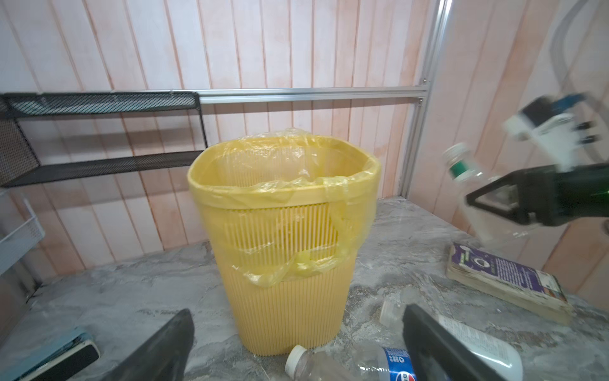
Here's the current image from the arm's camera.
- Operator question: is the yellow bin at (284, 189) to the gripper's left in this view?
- yes
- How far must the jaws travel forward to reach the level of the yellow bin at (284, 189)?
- 13.4 cm ahead.
